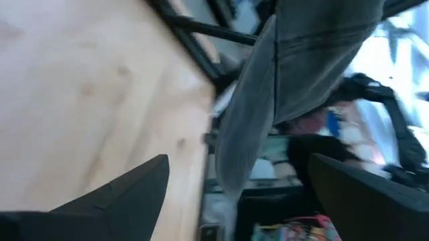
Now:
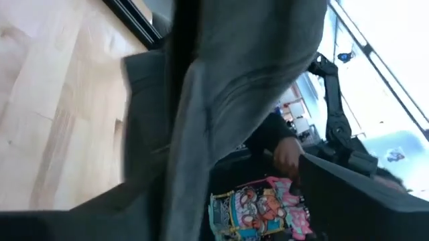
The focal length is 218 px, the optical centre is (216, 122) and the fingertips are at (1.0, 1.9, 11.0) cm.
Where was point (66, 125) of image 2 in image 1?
[144, 140]
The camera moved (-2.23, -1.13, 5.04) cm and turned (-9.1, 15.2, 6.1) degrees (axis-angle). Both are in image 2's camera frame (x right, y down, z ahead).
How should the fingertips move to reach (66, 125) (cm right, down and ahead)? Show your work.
Match in image 1: (144, 140)
Lens distortion: small
Corrected for the turn = (144, 140) rotated by (9.1, -15.2, -6.1) degrees = (73, 117)
Shift in y = 117 - 125 = -8 px, too small to triangulate
Depth ≈ 27.8 cm
Right of the camera ≈ -19.4 cm
Down from the camera ≈ 0.4 cm
Offset = (right, down, depth) - fingertips = (-19.4, 0.4, 27.8) - (1.0, 1.9, 11.0) = (-20.4, -1.5, 16.8) cm
Between the fingers? no
